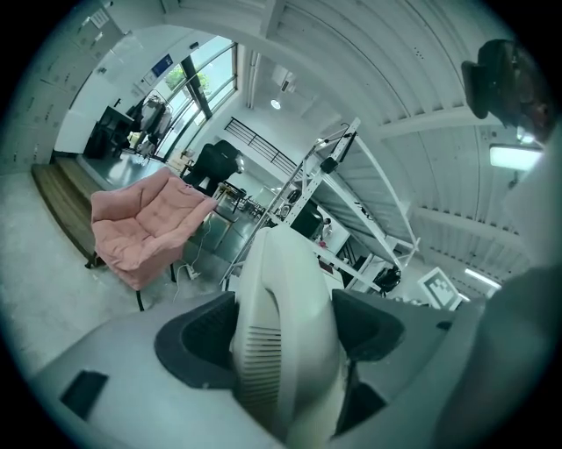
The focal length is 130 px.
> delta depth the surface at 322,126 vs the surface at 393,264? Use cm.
approx. 377 cm
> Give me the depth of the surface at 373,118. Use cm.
approx. 130 cm
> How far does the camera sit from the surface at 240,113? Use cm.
approx. 552 cm
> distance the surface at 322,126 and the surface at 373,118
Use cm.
approx. 517 cm
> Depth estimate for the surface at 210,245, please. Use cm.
approx. 143 cm
